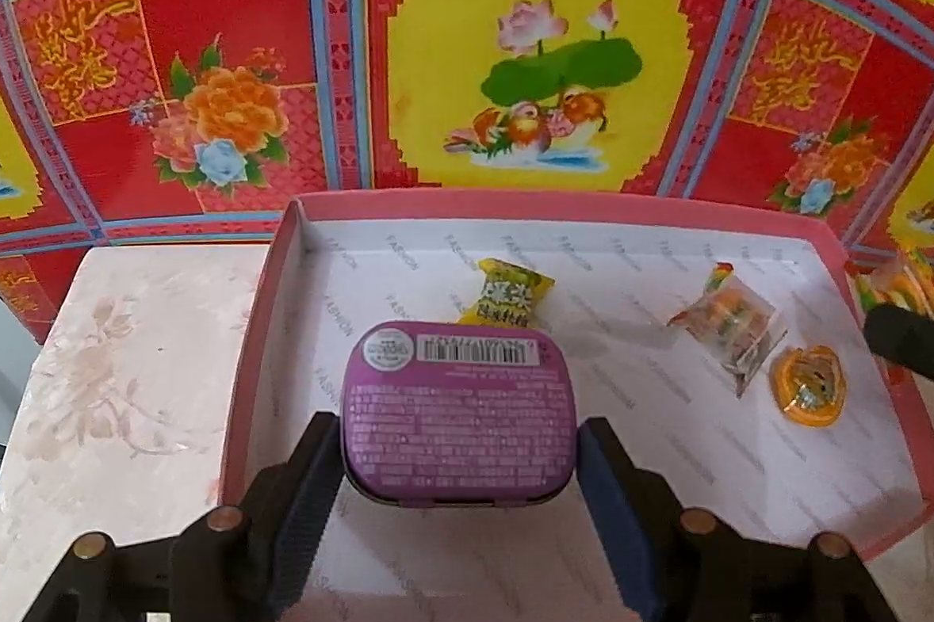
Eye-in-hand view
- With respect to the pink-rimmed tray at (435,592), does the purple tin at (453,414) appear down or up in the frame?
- Up
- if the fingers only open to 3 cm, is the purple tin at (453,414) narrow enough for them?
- Nope
